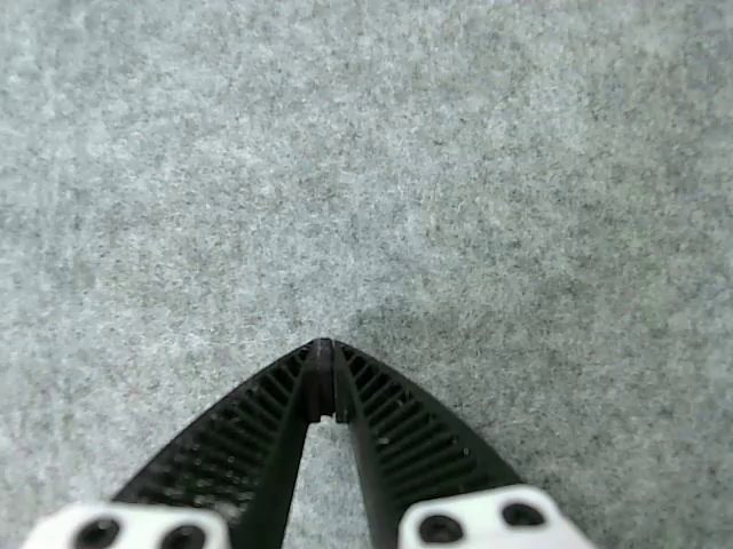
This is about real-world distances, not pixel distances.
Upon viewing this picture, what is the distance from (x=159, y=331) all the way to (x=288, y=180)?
54mm

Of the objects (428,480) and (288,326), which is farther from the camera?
(288,326)

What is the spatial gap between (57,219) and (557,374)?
0.465 ft

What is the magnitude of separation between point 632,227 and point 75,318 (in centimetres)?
14.9

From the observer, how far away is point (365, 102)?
137 millimetres

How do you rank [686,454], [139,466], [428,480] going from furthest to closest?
[139,466]
[686,454]
[428,480]

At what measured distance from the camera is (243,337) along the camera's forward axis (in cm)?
13.8

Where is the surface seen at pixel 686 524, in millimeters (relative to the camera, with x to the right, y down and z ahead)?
(76, 59, 119)

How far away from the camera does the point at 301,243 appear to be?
137 millimetres

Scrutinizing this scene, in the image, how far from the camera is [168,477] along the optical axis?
8.3 centimetres

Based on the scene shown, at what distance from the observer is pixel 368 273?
0.134 m

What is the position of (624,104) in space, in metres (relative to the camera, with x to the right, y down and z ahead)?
(0.066, -0.040, 0.127)

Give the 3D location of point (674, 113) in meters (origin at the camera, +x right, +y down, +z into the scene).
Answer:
(0.077, -0.037, 0.125)

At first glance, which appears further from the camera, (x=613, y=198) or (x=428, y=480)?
(x=613, y=198)

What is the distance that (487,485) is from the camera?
0.262ft

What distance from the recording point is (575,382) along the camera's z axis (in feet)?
0.407

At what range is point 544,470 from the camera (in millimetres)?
124

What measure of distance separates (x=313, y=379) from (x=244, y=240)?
47 millimetres

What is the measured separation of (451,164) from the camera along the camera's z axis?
0.435 ft

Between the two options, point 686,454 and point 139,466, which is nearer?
point 686,454

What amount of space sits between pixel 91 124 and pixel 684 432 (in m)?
0.174

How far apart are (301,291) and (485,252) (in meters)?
0.048

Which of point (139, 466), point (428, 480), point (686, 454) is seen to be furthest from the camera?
point (139, 466)
